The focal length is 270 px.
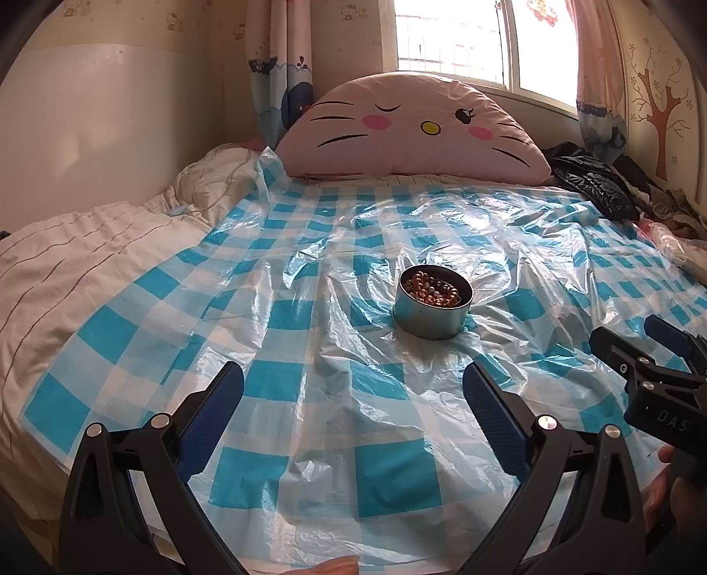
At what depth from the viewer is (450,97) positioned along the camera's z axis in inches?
31.62

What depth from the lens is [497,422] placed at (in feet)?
0.249

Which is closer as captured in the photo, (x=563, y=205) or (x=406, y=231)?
(x=406, y=231)

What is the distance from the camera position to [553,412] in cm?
18.4

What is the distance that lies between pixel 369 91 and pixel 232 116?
67.5 cm

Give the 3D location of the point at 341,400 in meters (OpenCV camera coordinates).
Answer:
(-0.008, 0.094, 0.215)

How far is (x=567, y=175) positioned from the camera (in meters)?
0.779

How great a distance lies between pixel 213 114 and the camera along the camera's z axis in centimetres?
93.6

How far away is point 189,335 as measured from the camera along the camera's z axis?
25.9 centimetres

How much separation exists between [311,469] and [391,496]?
6.1cm

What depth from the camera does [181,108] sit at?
2.332 feet

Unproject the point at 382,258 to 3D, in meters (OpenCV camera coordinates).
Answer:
(0.052, -0.050, 0.459)

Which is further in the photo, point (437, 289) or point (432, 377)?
point (437, 289)

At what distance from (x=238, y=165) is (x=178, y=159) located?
0.284m

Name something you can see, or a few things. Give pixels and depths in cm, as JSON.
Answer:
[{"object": "round metal tin", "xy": [431, 312], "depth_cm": 29.9}, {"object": "pink cat cushion", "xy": [411, 128], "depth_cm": 83.5}, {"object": "blue-checked plastic sheet", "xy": [309, 318], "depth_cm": 34.3}]

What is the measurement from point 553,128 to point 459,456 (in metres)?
1.539

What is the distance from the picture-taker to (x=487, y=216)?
600mm

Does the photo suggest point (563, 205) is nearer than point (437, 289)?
No
